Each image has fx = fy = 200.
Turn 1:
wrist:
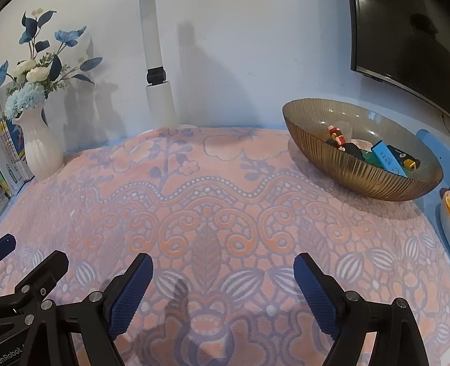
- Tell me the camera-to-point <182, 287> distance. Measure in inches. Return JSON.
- {"value_in": 5.3}
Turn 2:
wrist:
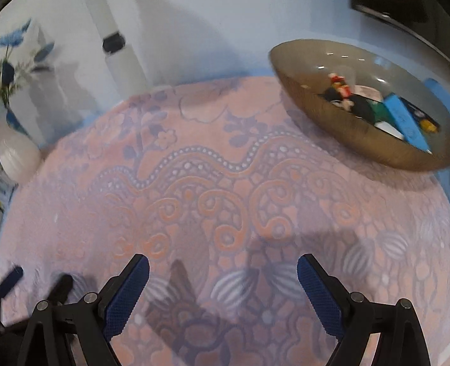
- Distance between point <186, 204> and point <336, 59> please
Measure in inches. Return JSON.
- {"value_in": 11.6}
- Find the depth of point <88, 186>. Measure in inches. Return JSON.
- {"value_in": 8.1}
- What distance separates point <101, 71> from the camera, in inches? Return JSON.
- {"value_in": 11.3}
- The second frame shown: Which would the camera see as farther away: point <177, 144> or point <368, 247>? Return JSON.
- {"value": "point <177, 144>"}
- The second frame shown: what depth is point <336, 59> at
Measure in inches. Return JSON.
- {"value_in": 8.5}
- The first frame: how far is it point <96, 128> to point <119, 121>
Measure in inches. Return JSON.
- {"value_in": 3.1}
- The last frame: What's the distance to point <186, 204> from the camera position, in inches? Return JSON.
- {"value_in": 6.6}
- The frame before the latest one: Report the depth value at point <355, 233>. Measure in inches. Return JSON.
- {"value_in": 6.4}
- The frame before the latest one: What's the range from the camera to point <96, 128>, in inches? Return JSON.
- {"value_in": 16.6}
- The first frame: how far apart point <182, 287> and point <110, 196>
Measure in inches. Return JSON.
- {"value_in": 6.8}
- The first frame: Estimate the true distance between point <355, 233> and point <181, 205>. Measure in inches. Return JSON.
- {"value_in": 7.6}
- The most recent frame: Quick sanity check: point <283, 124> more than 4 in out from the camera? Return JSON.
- {"value": true}
